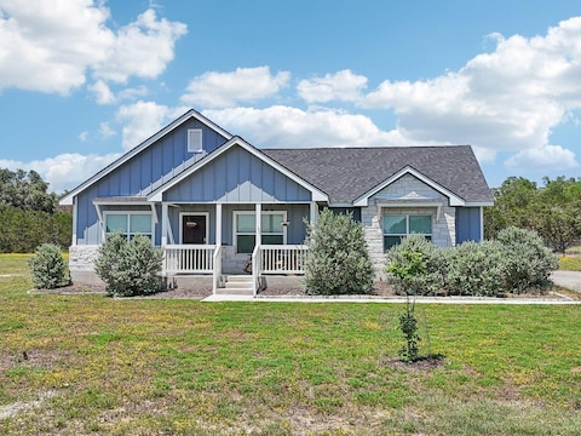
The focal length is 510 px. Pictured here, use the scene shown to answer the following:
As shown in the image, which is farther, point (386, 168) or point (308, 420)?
point (386, 168)

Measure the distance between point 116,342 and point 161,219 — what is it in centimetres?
965

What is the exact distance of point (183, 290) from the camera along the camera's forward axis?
643 inches

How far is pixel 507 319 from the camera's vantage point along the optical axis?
11.0 meters

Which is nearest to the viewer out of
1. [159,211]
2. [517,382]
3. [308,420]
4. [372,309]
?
[308,420]

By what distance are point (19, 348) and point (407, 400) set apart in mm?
6362

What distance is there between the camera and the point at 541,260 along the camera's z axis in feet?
50.9

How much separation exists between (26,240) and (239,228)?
3236cm

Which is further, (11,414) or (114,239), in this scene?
(114,239)

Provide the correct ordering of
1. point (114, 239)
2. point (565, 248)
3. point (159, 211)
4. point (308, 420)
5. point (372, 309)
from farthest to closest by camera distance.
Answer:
point (565, 248) > point (159, 211) > point (114, 239) > point (372, 309) > point (308, 420)

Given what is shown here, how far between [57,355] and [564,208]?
42.9m

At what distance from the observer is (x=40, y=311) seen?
1206 cm

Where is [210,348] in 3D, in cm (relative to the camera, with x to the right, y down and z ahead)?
(-133, 214, 830)

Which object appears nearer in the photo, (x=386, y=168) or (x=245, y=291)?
(x=245, y=291)

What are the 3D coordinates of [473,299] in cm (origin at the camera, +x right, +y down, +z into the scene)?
(499, 223, 1391)

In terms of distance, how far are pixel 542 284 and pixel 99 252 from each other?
1386cm

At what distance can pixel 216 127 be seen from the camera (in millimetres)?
18793

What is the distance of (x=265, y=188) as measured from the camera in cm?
1663

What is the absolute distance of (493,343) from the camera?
8607 mm

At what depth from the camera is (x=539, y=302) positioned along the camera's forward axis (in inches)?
536

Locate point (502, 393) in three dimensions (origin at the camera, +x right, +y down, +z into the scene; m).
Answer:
(2.58, 2.13, 6.21)

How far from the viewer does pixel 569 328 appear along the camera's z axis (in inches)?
393

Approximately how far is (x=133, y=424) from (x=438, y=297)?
10966 mm
